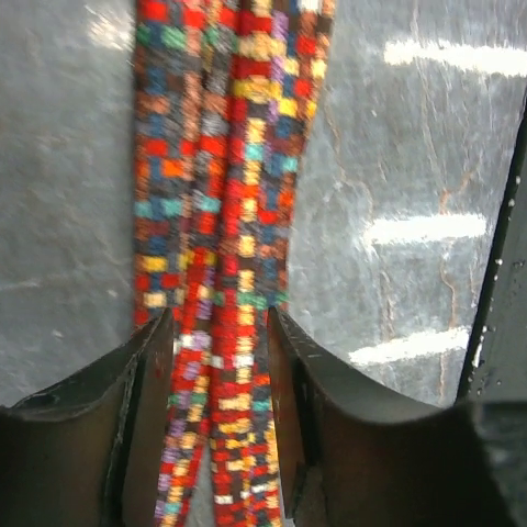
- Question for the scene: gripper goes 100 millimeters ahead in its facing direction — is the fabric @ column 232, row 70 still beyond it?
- no
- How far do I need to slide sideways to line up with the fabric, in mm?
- right by 4 millimeters
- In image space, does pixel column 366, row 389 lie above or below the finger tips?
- below
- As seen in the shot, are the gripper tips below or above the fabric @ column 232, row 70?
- below
